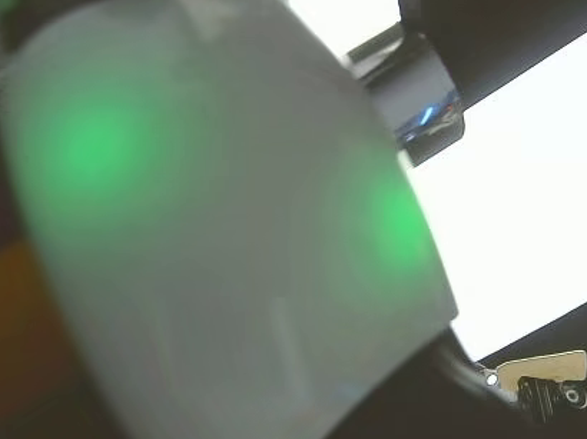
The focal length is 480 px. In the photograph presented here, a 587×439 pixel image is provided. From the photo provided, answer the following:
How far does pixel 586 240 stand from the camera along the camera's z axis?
1.685 ft

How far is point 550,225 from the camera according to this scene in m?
0.466

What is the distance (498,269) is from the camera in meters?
0.493

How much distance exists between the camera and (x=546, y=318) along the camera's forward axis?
2.056ft

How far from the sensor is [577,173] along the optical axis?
0.418 metres

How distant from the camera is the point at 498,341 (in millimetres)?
627
